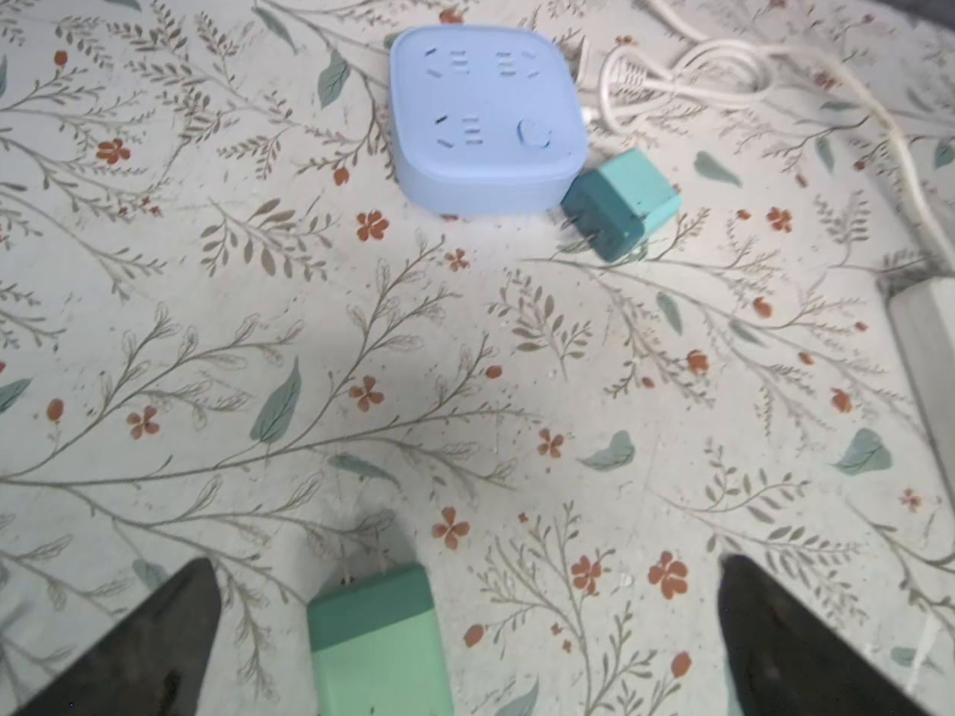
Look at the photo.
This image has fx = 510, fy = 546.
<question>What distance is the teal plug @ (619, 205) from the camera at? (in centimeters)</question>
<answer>24.9 cm.</answer>
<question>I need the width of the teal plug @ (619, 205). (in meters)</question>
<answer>0.050 m.</answer>
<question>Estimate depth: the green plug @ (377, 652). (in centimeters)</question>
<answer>16.4 cm.</answer>
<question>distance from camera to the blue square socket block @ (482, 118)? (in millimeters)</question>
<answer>251 mm.</answer>
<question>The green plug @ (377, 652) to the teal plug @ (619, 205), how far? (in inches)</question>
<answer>7.9 in.</answer>
